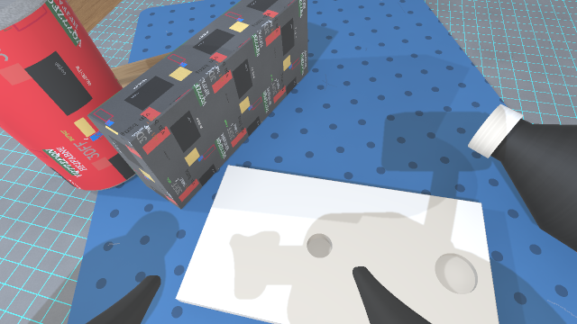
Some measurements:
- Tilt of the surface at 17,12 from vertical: 44 deg
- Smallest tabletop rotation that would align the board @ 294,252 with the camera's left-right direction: 12 deg
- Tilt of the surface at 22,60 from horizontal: 90 deg
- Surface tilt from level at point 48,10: 90 deg
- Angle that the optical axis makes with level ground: 55 deg
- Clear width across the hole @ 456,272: 0.02 m
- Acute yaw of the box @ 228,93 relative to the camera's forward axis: 39 deg
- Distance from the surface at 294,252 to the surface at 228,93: 0.10 m
